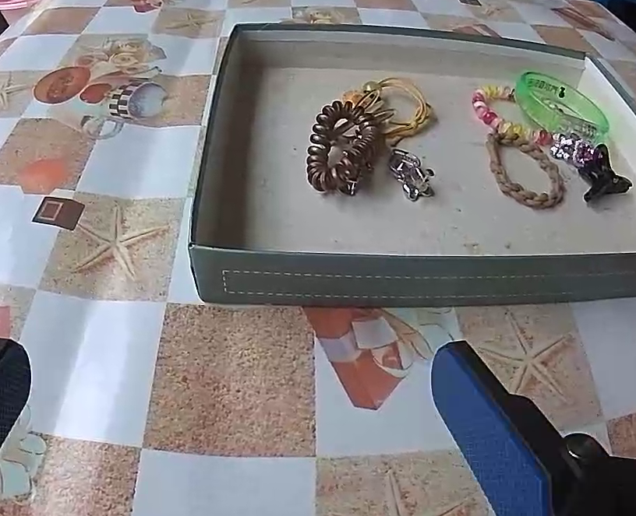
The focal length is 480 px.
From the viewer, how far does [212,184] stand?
8.71 inches

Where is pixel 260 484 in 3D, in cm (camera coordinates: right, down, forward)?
(-1.7, 8.1, 15.7)

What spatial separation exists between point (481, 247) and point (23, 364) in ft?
0.67

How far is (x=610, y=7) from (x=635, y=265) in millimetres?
1683

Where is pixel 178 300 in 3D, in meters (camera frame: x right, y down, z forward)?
(-0.060, 0.019, 0.202)

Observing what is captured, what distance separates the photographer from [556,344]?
7.93 inches

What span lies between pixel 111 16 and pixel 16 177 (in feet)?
0.76

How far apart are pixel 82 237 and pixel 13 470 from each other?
12.0cm

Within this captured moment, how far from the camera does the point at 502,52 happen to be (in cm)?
32.9

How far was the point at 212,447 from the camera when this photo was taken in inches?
6.48

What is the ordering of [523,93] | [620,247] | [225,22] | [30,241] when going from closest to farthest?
1. [30,241]
2. [620,247]
3. [523,93]
4. [225,22]

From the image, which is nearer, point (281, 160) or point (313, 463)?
point (313, 463)

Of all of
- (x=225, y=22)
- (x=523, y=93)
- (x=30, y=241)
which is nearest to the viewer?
(x=30, y=241)

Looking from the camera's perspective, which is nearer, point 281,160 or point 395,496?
point 395,496

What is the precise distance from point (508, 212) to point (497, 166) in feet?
0.10

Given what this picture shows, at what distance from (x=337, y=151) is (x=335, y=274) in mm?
84

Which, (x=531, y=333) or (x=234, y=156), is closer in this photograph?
(x=531, y=333)

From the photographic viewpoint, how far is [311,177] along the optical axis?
0.25 meters

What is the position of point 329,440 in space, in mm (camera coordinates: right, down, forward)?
(6, 68, 170)

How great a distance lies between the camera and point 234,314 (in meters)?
0.20

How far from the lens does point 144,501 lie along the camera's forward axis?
147mm

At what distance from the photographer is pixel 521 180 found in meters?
0.26

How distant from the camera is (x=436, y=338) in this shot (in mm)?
201
